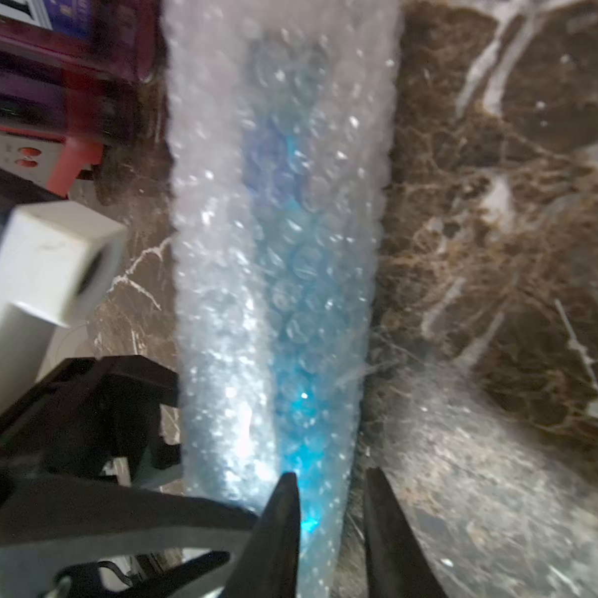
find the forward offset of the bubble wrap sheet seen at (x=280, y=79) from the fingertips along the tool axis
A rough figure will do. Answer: 4cm
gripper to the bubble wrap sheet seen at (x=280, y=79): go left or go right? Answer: left
